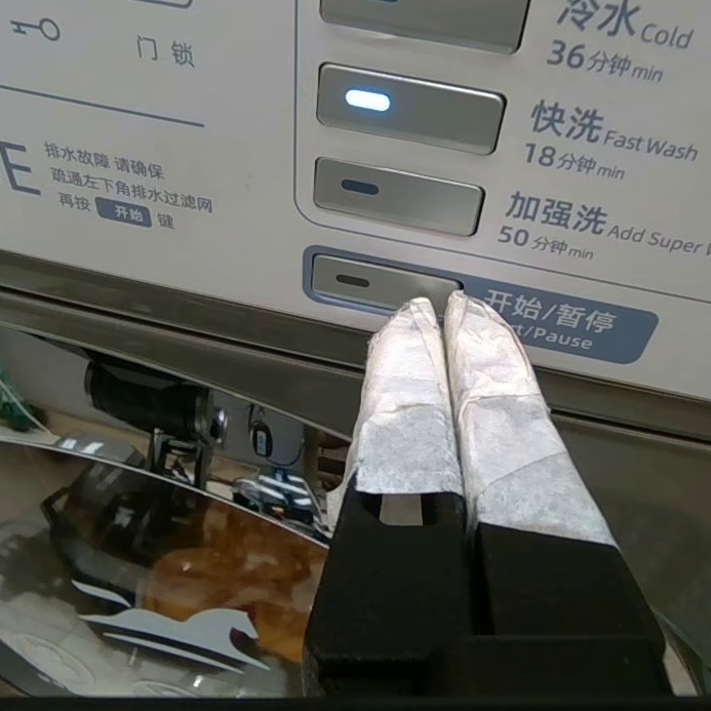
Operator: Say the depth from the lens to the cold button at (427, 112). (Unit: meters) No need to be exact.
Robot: about 0.10 m
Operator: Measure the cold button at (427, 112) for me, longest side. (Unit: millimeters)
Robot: about 28 mm
